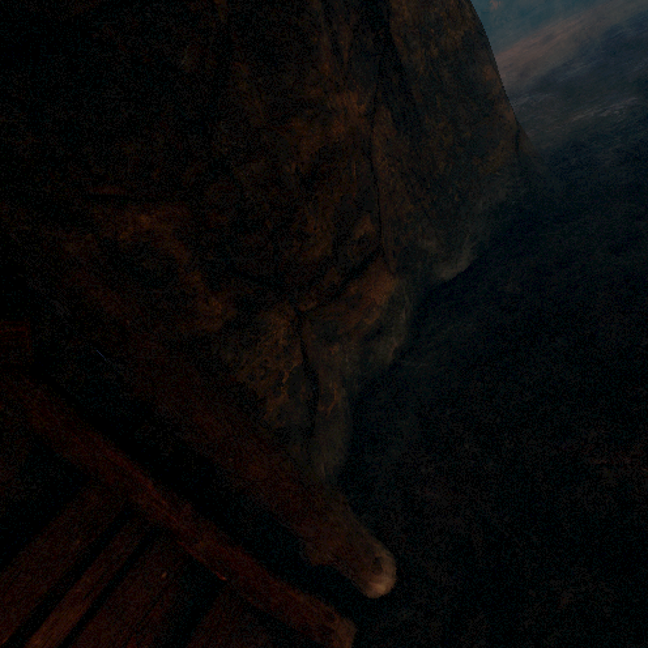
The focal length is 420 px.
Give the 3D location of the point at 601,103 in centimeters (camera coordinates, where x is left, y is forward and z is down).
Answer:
(-482, 672, -382)

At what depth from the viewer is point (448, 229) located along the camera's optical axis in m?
5.07

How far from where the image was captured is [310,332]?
153 inches

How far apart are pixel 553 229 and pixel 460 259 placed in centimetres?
116

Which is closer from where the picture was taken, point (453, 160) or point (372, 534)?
point (372, 534)

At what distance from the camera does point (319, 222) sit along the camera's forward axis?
10.9 ft

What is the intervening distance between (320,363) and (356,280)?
0.85m

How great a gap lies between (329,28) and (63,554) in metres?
4.00

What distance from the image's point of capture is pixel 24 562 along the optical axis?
189 cm

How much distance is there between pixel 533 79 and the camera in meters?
9.66

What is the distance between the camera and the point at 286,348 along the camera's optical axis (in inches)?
142

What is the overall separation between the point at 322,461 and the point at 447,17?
498 cm

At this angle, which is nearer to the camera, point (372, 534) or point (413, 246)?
point (372, 534)

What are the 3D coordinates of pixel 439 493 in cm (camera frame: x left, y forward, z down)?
(-91, 334, 131)

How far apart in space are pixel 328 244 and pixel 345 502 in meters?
1.93

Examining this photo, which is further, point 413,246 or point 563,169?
point 563,169

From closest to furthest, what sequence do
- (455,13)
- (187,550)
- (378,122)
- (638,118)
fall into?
(187,550), (378,122), (455,13), (638,118)

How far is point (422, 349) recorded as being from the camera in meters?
4.64

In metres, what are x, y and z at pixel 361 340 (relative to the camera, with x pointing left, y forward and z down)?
(-0.40, 4.44, 0.16)

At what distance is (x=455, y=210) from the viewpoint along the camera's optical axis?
5.08 meters

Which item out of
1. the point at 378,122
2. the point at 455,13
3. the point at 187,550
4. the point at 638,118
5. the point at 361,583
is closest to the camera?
the point at 187,550

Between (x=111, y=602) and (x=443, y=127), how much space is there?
5.13 metres

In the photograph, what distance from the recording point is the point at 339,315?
161 inches
